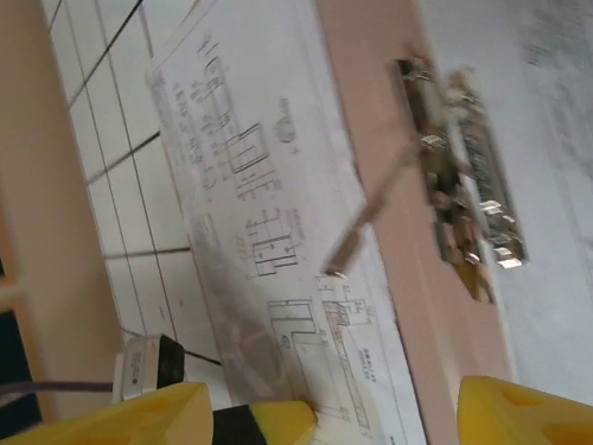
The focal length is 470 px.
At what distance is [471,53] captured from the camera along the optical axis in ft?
0.528

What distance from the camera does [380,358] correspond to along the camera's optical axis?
0.230m

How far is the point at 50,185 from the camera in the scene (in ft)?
2.146

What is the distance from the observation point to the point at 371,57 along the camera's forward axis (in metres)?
0.198

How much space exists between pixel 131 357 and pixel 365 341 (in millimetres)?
156

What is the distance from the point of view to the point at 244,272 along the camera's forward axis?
32.7cm

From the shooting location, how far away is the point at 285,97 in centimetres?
25.1

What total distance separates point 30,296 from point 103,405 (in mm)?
181

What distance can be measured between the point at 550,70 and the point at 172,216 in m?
0.333

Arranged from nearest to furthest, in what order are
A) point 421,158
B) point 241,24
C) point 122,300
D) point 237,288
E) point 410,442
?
point 421,158
point 410,442
point 241,24
point 237,288
point 122,300

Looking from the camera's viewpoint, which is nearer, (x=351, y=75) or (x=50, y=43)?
(x=351, y=75)

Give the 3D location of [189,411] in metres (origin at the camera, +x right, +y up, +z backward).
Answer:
(-0.019, -0.033, -0.081)

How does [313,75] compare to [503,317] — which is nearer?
[503,317]

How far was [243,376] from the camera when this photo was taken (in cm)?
36.4

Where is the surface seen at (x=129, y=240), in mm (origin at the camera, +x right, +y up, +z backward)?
(-183, -20, -526)

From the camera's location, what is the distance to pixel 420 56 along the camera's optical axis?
0.584 ft

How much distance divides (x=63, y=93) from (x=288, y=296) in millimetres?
502

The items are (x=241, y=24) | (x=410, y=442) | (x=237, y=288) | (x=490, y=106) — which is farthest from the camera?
(x=237, y=288)

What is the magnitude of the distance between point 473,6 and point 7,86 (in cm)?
66.5

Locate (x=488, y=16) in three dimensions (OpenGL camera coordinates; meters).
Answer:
(0.064, 0.069, -0.153)

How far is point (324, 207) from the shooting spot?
0.796ft

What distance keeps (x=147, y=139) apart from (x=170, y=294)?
14.9 cm

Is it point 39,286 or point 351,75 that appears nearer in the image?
point 351,75
